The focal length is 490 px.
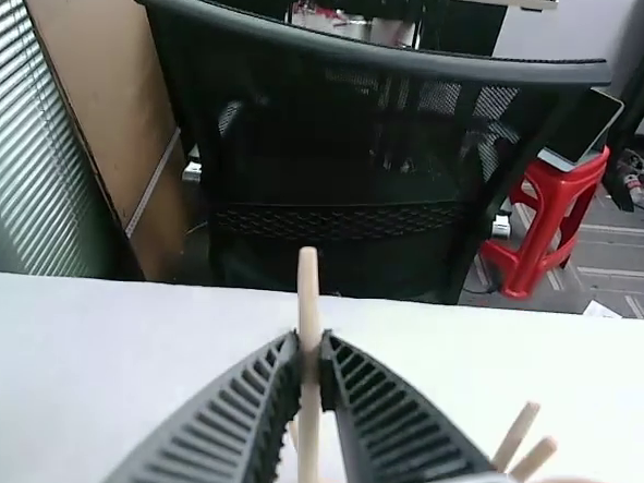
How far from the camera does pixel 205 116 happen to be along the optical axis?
2.112 ft

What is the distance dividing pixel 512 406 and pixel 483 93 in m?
0.331

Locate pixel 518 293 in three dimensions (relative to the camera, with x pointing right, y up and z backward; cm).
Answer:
(60.2, -16.0, -149.6)

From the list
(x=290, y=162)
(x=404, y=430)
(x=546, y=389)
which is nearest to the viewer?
(x=404, y=430)

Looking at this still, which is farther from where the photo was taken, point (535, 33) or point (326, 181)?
point (535, 33)

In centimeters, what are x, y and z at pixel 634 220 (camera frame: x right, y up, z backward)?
(121.2, 8.0, -188.8)

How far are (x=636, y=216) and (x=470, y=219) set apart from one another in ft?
5.157

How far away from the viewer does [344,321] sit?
0.439m

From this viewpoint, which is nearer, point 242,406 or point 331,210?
point 242,406

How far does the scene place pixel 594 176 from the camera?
1.260 m

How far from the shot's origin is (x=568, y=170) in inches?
48.56

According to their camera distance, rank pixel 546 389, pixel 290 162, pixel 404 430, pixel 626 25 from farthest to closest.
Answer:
pixel 626 25 → pixel 290 162 → pixel 546 389 → pixel 404 430

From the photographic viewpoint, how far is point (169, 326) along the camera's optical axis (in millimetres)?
423

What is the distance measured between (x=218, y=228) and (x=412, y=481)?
736mm

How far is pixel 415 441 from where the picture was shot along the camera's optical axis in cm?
8.9

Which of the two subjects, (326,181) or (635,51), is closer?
(326,181)

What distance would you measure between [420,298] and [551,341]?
406mm

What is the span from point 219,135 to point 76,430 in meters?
0.421

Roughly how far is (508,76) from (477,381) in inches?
12.15

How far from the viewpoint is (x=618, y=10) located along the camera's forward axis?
1.941 metres

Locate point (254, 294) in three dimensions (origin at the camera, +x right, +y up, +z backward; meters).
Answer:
(-0.062, -0.049, -0.453)

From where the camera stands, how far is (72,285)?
44.8cm

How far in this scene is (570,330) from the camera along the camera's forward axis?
448mm
